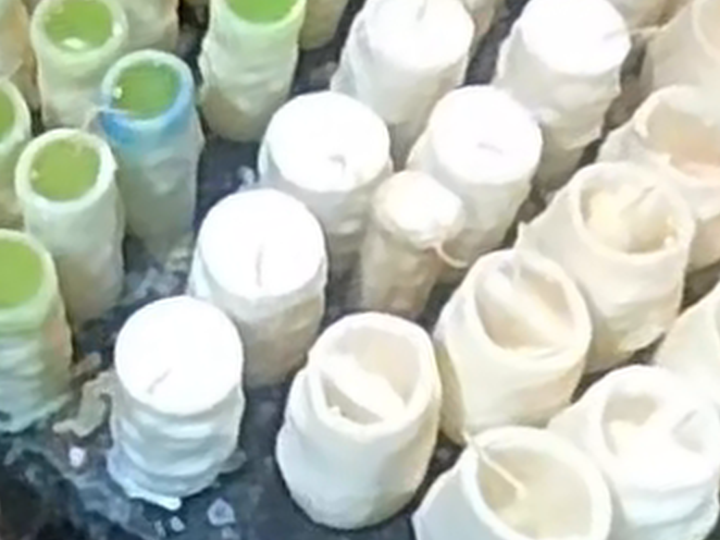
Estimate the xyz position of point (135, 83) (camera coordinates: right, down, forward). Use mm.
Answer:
(-112, -93, 729)

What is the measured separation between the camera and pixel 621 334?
74.4 cm

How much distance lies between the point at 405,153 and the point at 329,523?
19.6 centimetres

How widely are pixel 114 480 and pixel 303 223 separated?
0.170 meters

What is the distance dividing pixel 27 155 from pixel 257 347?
0.145m

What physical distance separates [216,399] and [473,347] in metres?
0.126

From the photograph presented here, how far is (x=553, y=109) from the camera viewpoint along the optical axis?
780 mm

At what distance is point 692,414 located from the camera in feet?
2.193

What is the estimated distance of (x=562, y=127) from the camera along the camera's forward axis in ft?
2.586

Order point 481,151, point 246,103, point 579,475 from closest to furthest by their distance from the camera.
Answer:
point 579,475 < point 481,151 < point 246,103

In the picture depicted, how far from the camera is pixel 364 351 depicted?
67.9cm

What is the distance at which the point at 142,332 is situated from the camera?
2.129 ft

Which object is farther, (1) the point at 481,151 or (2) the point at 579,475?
(1) the point at 481,151

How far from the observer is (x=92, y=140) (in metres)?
0.712

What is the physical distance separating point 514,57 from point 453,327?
6.36 inches

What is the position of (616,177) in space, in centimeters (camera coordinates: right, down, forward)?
(12.5, -4.5, 73.2)

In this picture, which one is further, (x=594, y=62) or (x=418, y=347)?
(x=594, y=62)

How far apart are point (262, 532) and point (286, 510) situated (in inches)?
0.63

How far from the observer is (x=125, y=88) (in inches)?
28.56

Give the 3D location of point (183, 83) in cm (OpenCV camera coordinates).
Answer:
(-8.9, -9.4, 73.9)

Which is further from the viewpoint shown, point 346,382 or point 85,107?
point 85,107

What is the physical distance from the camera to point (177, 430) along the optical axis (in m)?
0.657

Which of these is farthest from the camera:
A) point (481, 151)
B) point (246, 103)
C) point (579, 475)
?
point (246, 103)
